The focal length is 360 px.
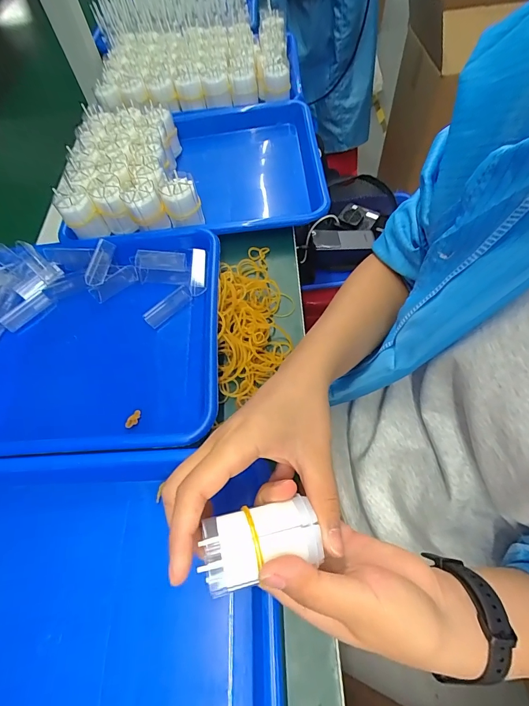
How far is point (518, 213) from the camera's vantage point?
190mm

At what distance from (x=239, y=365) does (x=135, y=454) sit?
11.8 cm

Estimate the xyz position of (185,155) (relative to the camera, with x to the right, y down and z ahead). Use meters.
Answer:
(-0.121, -0.302, 0.546)

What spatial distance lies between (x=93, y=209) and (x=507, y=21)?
0.398 metres

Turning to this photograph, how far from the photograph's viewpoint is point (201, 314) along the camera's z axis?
0.385 meters

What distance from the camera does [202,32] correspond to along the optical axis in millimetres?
584

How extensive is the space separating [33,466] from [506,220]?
0.379 metres

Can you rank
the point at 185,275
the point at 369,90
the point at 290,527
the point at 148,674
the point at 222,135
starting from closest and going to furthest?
the point at 290,527
the point at 148,674
the point at 185,275
the point at 222,135
the point at 369,90

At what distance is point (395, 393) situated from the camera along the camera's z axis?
35.8 centimetres

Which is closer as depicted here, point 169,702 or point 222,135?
point 169,702

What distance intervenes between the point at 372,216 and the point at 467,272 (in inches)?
23.30

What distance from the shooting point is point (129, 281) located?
401mm

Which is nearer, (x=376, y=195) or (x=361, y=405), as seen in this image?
(x=361, y=405)

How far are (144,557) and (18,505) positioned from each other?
116mm

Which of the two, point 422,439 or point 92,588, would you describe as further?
point 422,439

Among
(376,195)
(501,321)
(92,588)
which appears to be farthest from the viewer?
(376,195)

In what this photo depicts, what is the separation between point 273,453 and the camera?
21.8 centimetres

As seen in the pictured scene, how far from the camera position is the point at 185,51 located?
1.835 ft

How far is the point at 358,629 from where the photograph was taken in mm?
178

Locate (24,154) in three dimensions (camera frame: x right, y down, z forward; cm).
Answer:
(-46.2, -38.2, 68.9)

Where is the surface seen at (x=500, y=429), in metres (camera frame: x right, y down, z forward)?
(0.160, 0.052, 0.241)

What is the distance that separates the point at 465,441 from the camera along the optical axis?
303mm

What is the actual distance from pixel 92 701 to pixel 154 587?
0.236 feet
